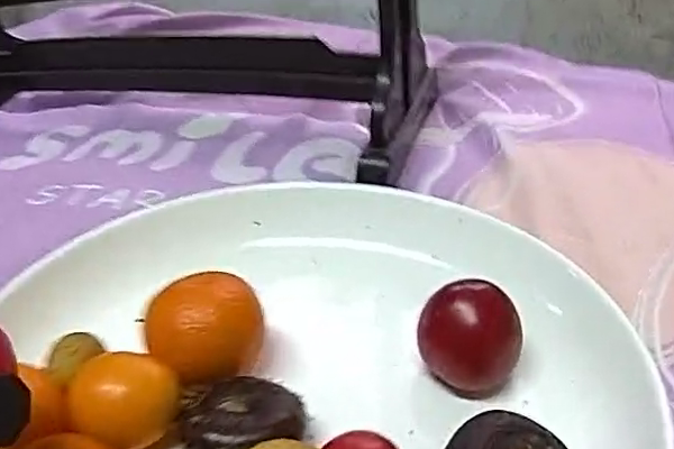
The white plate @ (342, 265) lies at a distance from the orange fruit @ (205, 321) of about 3.4 inches.
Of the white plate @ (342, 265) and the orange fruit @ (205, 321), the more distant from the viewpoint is the white plate.
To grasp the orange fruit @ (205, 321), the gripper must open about 1.6 inches.
